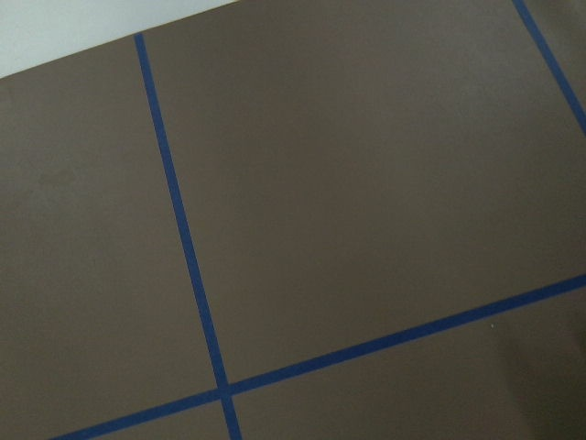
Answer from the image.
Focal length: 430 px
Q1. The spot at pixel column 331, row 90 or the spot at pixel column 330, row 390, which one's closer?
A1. The spot at pixel column 330, row 390

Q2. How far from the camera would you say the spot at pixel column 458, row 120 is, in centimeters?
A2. 42 cm

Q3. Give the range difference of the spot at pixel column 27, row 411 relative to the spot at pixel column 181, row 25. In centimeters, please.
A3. -8 cm

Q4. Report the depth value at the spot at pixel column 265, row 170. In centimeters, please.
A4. 43 cm

